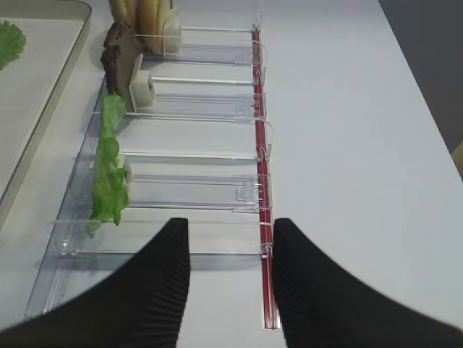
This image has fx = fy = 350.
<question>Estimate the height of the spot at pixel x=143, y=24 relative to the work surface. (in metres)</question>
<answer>0.062 metres</answer>
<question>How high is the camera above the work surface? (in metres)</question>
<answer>0.285 metres</answer>
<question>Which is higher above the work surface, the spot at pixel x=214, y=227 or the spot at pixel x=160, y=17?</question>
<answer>the spot at pixel x=160, y=17</answer>
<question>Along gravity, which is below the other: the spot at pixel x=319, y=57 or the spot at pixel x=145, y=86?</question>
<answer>the spot at pixel x=319, y=57</answer>
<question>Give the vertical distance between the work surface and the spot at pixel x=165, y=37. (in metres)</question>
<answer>0.042 metres</answer>
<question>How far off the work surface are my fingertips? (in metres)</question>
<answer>0.173 metres</answer>
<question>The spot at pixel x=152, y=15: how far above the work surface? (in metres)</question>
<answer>0.074 metres</answer>
